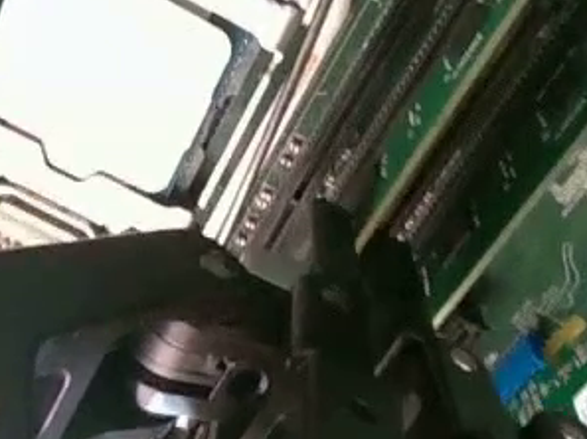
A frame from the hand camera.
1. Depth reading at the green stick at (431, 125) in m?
The camera is 0.151m from the green stick at (431, 125).
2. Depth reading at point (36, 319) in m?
The camera is 0.087m from point (36, 319).
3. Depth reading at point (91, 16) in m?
The camera is 0.154m from point (91, 16).
